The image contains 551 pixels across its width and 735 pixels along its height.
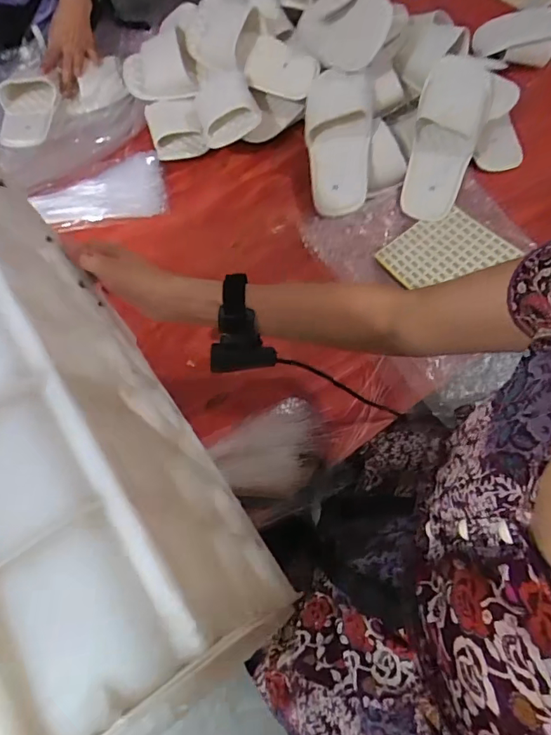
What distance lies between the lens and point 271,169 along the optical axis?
827mm

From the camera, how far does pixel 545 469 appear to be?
24.0 cm

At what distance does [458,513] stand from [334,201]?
0.54m

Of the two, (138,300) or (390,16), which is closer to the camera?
(138,300)

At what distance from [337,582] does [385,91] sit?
0.70 metres

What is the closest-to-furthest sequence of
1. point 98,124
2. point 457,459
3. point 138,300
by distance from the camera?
point 457,459 → point 138,300 → point 98,124

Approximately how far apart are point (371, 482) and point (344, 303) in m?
0.24

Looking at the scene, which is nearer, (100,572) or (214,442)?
(100,572)

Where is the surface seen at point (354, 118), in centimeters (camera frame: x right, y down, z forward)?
(11.7, -36.8, 72.5)

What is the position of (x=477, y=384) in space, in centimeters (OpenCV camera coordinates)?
(26.4, 2.3, 64.1)

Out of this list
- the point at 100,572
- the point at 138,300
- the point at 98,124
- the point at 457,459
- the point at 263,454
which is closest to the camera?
the point at 100,572

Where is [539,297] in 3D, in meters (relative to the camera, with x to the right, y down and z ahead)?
(0.176, -0.047, 0.327)

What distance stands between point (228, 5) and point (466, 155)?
1.540 ft

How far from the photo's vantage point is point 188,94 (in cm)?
83.8

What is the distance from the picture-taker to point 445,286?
16.89 inches

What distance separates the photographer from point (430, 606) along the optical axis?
1.037ft

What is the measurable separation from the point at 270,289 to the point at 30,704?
1.255 ft

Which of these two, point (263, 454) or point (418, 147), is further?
point (418, 147)

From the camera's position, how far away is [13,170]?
86.3cm

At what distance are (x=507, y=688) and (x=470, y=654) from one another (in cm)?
2.7

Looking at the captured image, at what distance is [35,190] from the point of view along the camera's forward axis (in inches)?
32.68

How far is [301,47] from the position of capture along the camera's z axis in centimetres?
77.2

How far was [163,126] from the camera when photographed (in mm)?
878
